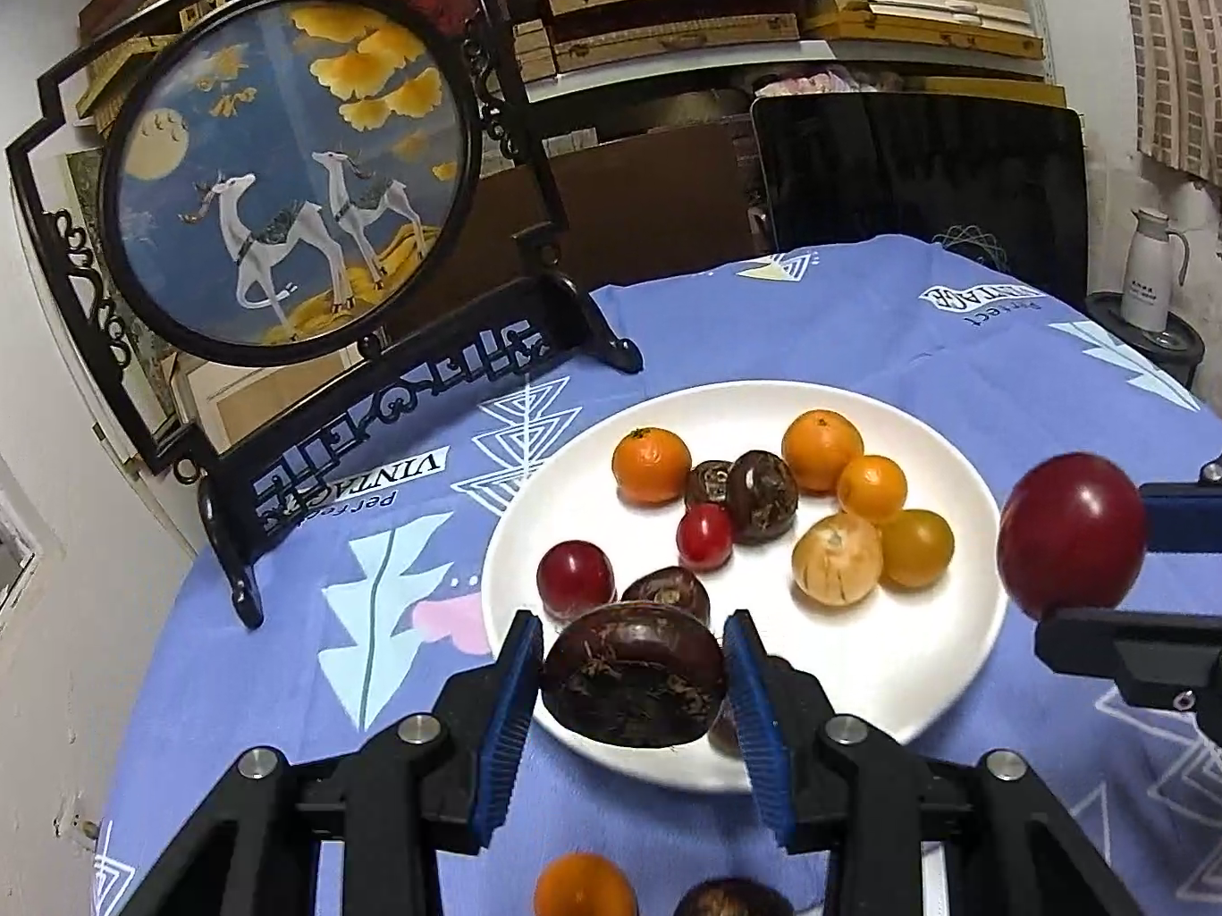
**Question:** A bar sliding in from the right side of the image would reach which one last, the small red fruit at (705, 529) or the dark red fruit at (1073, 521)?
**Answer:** The small red fruit

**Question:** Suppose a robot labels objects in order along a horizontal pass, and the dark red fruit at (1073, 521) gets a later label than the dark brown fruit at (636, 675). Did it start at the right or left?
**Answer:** Left

